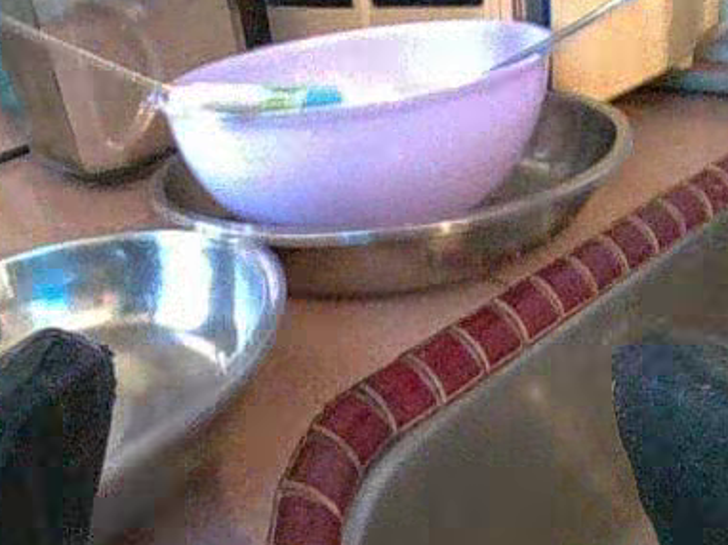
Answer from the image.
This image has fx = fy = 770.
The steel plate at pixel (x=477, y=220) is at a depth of 9 in.
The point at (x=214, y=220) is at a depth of 10 in.
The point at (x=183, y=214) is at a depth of 10 in.
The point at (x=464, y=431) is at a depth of 9 in.
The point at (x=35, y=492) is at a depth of 3 in.
